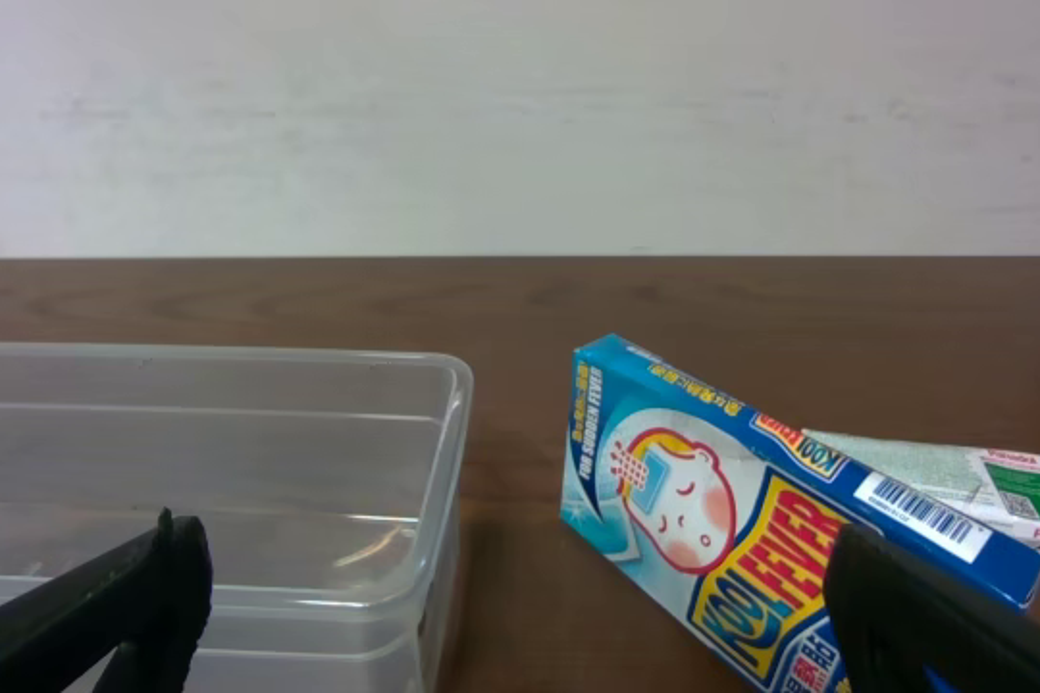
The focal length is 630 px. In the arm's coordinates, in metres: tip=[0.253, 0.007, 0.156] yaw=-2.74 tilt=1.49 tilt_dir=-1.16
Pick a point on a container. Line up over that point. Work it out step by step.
Container: pixel (197, 372)
Spot straight below the gripper: below the picture
Gap right in the picture ≈ -0.161 m
Gap up in the picture ≈ 0.190 m
Picture right, in the arm's axes = (cos(yaw), sin(yaw)) = (cos(-2.74), sin(-2.74)) = (-0.920, -0.391)
Picture up, in the arm's axes = (-sin(yaw), cos(yaw)) = (0.391, -0.920)
Move = gap right × picture right + gap up × picture up = -0.161 × (-0.920, -0.391) + 0.190 × (0.391, -0.920) = (0.222, -0.112) m
Target = tip + move = (0.253, 0.007) + (0.222, -0.112) = (0.475, -0.105) m
Length of the move = √(0.222² + (-0.112)²) = 0.249 m
Already lined up (within 0.02 m)? 0.249 ≥ 0.02, so no
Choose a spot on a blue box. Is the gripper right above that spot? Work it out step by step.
Blue box: pixel (819, 489)
Spot straight below the gripper: below the picture
Gap right in the picture ≈ 0.094 m
Gap up in the picture ≈ 0.088 m
Picture right, in the arm's axes = (cos(yaw), sin(yaw)) = (cos(-2.74), sin(-2.74)) = (-0.920, -0.391)
Picture up, in the arm's axes = (-sin(yaw), cos(yaw)) = (0.391, -0.920)
Move = gap right × picture right + gap up × picture up = 0.094 × (-0.920, -0.391) + 0.088 × (0.391, -0.920) = (-0.052, -0.118) m
Target = tip + move = (0.253, 0.007) + (-0.052, -0.118) = (0.201, -0.111) m
Length of the move = √((-0.052)² + (-0.118)²) = 0.129 m
Lined up (within 0.02 m)? 0.129 ≥ 0.02, so no
